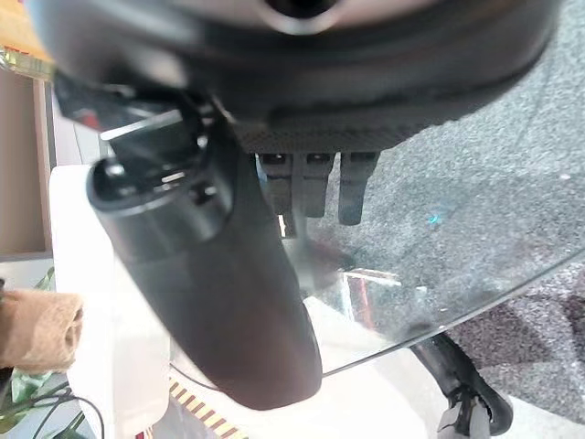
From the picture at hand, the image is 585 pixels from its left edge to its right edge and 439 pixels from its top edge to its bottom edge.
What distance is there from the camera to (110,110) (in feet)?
0.180

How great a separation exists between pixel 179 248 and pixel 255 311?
0.097ft

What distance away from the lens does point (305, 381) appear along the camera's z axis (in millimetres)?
105

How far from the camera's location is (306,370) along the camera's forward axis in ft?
0.339

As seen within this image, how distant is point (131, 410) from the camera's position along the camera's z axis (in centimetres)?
35.8

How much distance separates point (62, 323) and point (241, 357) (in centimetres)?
31.9

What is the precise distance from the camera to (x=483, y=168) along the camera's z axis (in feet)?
1.596

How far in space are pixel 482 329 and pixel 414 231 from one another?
20.1 centimetres

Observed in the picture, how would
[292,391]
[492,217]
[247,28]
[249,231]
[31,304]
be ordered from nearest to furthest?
1. [247,28]
2. [249,231]
3. [292,391]
4. [31,304]
5. [492,217]

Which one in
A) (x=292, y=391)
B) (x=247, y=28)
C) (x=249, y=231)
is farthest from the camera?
(x=292, y=391)

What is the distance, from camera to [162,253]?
0.060m

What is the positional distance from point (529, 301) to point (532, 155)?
0.231 m

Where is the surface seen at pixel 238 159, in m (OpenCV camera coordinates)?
(-0.013, -0.016, 0.066)

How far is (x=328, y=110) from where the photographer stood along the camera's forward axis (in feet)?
0.183

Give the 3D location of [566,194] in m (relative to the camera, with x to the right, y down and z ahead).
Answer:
(0.423, -0.049, 0.428)

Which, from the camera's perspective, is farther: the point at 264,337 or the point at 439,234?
the point at 439,234

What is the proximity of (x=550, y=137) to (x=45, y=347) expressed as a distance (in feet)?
2.369

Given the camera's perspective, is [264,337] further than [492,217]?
No

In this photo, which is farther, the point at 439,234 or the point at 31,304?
the point at 439,234

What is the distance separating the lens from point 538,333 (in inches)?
16.92

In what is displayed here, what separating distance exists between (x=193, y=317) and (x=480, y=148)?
1.863 feet

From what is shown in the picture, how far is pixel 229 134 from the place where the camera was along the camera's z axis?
0.064 metres

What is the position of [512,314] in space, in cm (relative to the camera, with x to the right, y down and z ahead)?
(35.8, 14.3, 45.2)
